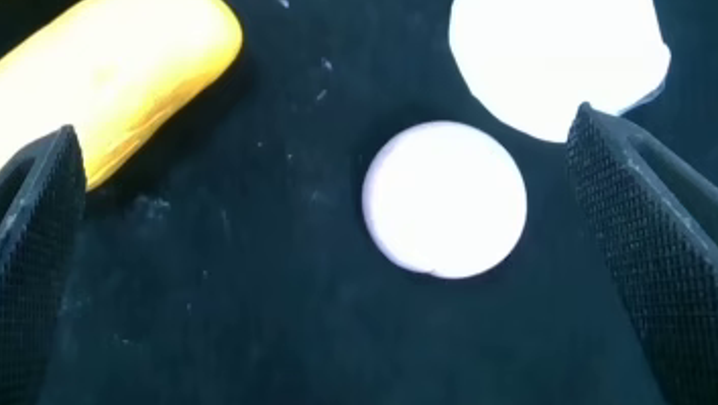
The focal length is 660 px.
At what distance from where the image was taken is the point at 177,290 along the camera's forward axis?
0.265m

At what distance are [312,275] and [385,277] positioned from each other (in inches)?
1.34

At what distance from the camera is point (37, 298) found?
0.097 meters

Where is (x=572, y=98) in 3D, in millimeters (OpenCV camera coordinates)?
(100, -50, 326)

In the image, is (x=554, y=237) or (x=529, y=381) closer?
(x=529, y=381)

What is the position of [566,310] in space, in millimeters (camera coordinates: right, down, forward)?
(96, 50, 328)

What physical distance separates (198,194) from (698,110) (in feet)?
0.922

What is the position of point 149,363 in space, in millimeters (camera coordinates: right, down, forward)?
(-83, 64, 256)

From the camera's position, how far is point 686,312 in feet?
0.323

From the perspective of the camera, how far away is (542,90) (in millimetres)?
325

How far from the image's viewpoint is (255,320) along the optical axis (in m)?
0.274

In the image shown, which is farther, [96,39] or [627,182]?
[96,39]

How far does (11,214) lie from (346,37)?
24.5 cm

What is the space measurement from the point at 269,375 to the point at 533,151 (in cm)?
17.1

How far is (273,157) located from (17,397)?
0.686ft

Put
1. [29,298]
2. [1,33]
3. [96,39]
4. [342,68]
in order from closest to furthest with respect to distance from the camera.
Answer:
[29,298] < [96,39] < [1,33] < [342,68]

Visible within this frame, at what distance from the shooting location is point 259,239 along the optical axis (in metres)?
0.282

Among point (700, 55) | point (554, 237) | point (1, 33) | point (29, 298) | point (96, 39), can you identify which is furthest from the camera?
point (700, 55)

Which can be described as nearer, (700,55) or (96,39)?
(96,39)

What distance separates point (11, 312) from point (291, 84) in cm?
22.8

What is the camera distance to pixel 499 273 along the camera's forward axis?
1.049ft

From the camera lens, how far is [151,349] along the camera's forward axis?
0.843 ft

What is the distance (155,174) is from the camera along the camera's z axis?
0.272m
